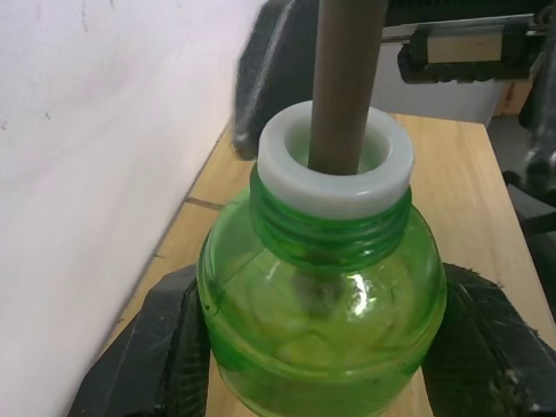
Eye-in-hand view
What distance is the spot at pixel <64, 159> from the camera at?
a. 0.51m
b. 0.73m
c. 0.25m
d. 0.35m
c
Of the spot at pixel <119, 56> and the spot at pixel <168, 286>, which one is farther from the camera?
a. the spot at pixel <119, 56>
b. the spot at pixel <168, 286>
a
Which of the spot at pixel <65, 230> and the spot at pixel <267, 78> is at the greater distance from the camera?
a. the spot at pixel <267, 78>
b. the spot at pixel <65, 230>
b
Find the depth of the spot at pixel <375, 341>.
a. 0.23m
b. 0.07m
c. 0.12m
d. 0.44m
b
